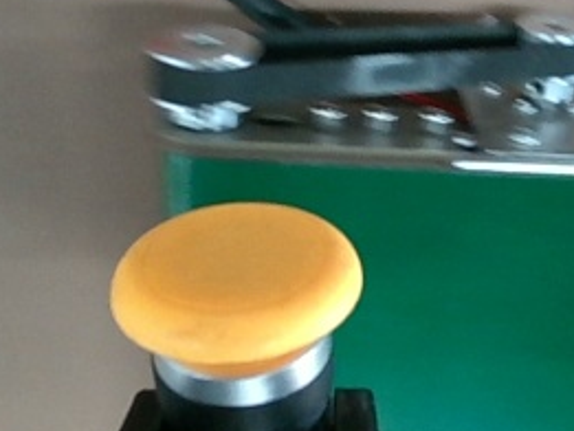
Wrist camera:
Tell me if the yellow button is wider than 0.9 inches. Yes.
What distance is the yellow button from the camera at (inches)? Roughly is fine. 5 inches.
